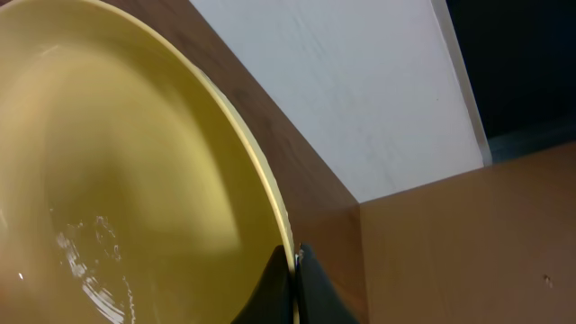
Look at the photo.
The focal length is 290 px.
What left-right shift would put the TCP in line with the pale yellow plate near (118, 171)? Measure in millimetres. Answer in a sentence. Seen from the wrist camera, the pale yellow plate near (118, 171) is offset from the fingertips by 78 mm left.
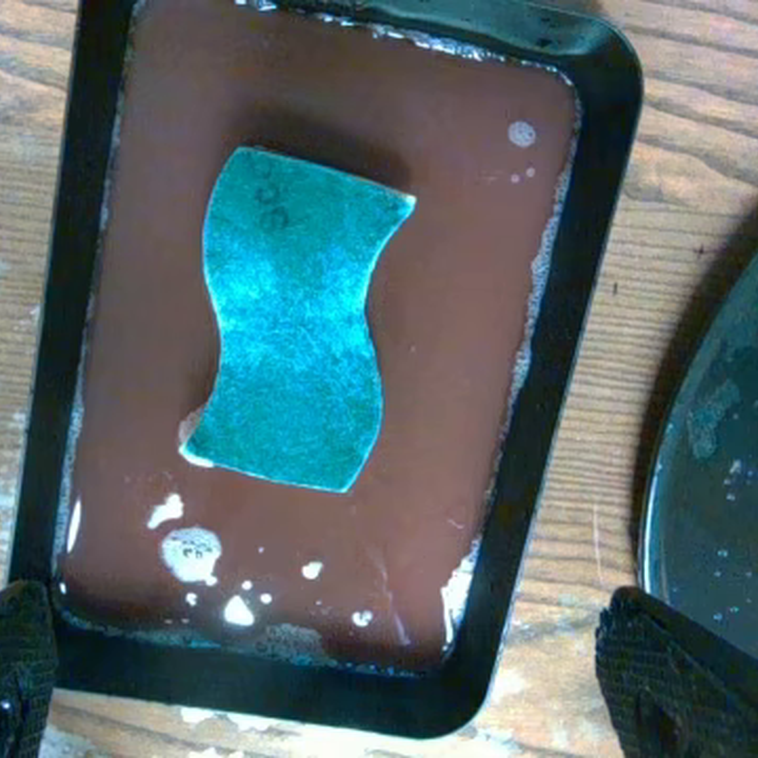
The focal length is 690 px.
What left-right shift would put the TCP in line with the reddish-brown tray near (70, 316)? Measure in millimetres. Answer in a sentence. Seen from the wrist camera, the reddish-brown tray near (70, 316) is offset from the fingertips by 93 mm left.
